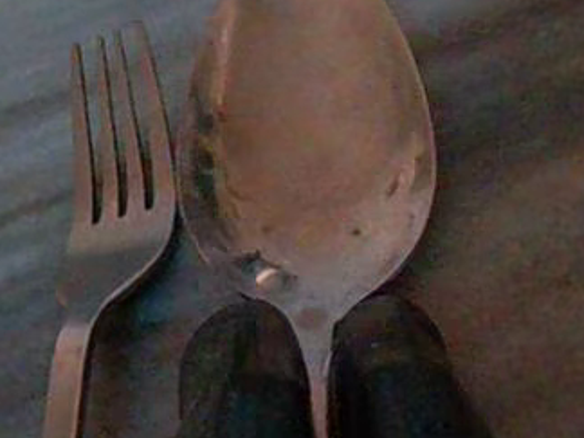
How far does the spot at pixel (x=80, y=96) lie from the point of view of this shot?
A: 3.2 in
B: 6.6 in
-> B
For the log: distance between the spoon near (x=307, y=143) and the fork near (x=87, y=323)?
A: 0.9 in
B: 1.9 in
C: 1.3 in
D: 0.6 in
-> B
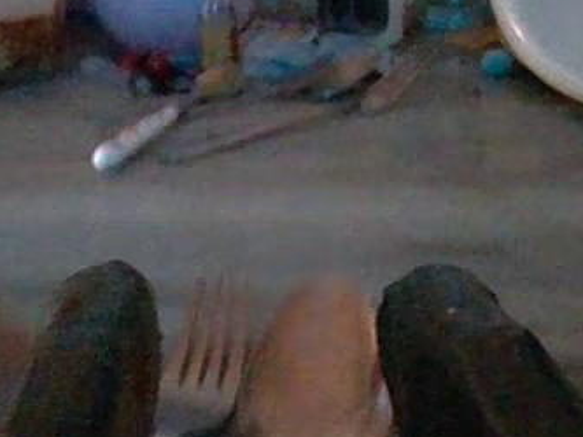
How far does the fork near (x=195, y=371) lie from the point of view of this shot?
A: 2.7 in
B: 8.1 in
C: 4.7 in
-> B
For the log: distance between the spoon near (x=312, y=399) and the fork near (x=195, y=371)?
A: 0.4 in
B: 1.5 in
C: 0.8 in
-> B
